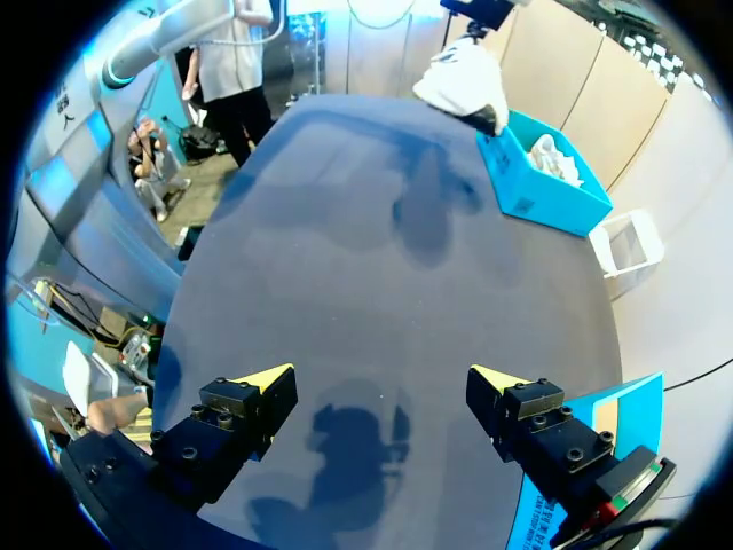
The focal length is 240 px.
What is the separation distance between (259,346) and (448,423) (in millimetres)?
297

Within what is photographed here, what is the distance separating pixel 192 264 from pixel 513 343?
1.986 feet

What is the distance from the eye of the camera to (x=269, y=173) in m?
0.484

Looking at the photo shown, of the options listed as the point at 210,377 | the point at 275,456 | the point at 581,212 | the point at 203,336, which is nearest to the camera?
the point at 275,456

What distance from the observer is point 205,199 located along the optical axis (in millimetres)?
1425

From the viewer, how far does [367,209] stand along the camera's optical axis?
449 mm

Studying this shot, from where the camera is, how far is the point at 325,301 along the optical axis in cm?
35.9

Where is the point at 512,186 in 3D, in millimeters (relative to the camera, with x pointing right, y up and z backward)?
(279, 205, -437)

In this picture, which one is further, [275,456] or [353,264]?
[353,264]

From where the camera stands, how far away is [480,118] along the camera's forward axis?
184mm

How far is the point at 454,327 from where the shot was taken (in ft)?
1.173

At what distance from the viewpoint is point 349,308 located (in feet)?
1.174

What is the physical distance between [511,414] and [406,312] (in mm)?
297

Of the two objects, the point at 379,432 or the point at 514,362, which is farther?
the point at 514,362

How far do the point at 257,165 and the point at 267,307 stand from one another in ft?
1.285

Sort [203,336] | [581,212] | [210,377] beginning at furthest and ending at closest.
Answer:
[581,212] > [203,336] > [210,377]

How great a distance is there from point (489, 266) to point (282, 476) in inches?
19.17

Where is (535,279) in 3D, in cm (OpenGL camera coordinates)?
(30.4, 0.5, -41.3)

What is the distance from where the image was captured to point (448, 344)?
13.56 inches

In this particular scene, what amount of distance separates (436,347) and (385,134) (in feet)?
1.873

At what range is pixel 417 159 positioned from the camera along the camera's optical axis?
54.1cm

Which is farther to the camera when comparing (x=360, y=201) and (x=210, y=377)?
(x=360, y=201)

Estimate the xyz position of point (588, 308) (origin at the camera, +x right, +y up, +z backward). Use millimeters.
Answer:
(463, -61, -396)
